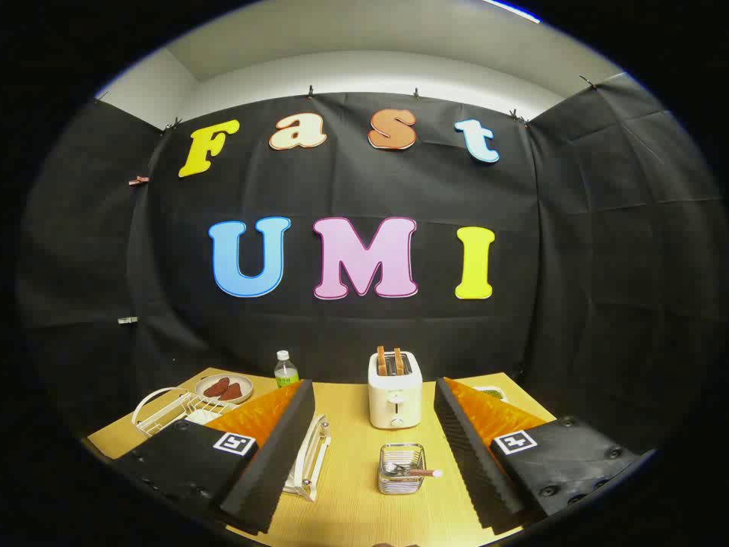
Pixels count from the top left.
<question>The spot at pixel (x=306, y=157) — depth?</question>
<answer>823 mm.</answer>
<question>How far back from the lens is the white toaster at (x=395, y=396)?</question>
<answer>445 mm.</answer>
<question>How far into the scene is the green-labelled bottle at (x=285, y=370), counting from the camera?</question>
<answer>539 mm.</answer>
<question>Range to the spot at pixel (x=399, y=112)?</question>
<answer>832 mm.</answer>
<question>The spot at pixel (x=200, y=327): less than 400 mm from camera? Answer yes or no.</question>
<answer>No.</answer>
